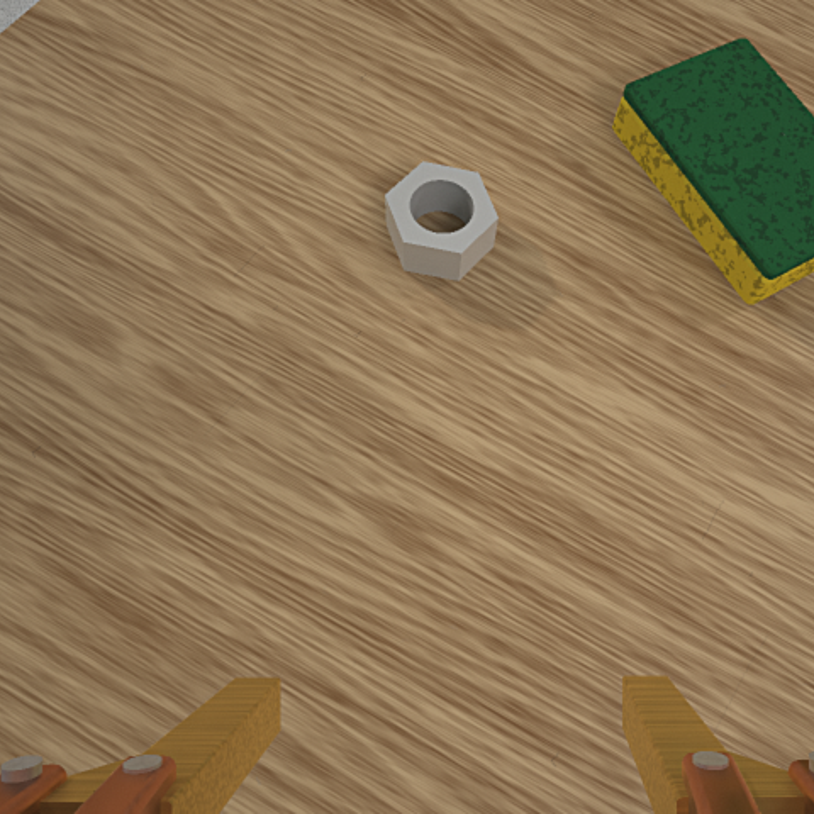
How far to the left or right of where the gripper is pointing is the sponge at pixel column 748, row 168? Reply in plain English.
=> Compared with the fingertips, the sponge at pixel column 748, row 168 sits off to the side by 10.9 centimetres right.
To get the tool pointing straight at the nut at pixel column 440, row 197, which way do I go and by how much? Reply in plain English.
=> In the plane perpendicular to the gripper's axis, the tool must move to align with the nut at pixel column 440, row 197 by 1.7 centimetres left and 14.1 centimetres up.
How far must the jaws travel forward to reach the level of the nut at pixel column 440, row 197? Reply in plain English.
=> In the gripper's forward direction, the gap from the tips to the nut at pixel column 440, row 197 measures 17.7 centimetres.
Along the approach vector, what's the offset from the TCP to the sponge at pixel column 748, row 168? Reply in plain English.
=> Only counting the approach direction, the sponge at pixel column 748, row 168 is forward of the fingertip plane by 17.8 centimetres.
